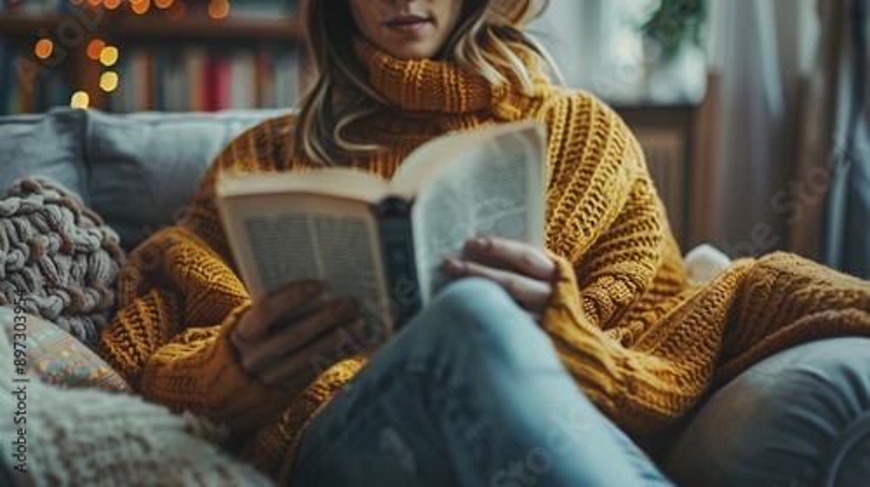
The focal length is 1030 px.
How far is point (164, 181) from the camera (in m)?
1.589
